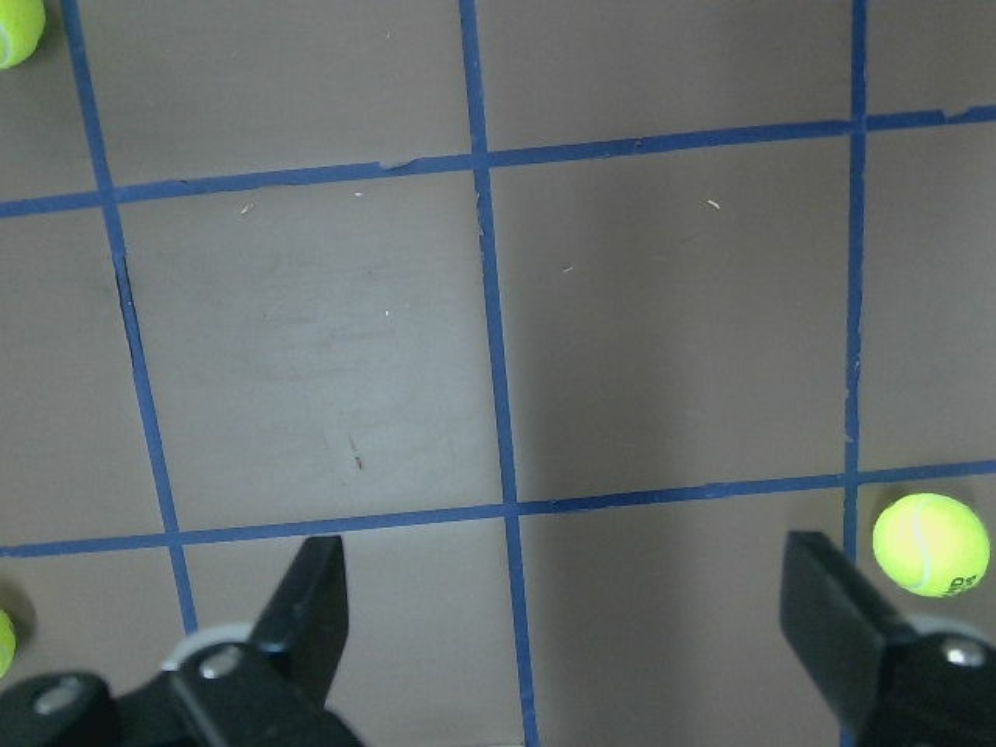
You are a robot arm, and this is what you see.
the tennis ball seen at x=928, y=537 forward separation from the gripper tips along the tool axis ... 28.9 cm.
the tennis ball seen at x=928, y=537 left or right of hand ... Right.
